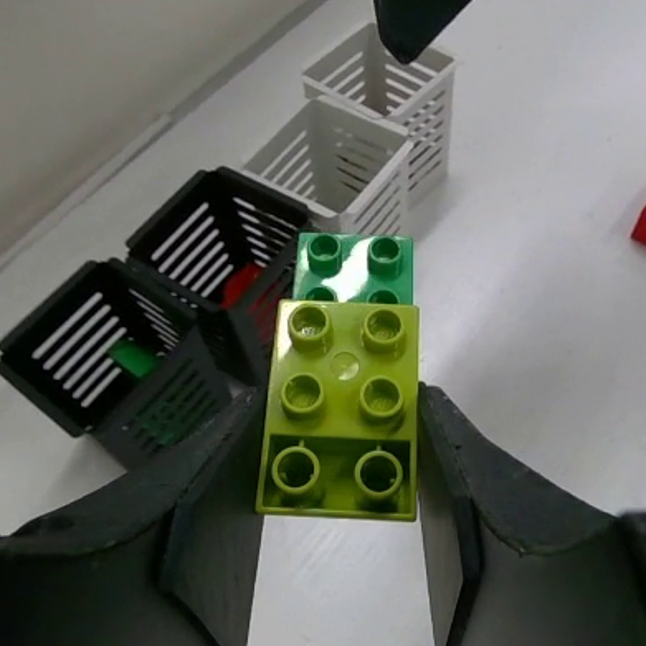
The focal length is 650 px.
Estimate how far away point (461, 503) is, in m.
0.08
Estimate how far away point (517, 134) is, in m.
0.55
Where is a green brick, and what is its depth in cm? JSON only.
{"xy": [344, 379], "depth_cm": 13.5}
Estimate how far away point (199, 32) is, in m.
0.59
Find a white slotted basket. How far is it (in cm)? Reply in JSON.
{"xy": [357, 73], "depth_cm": 48.5}
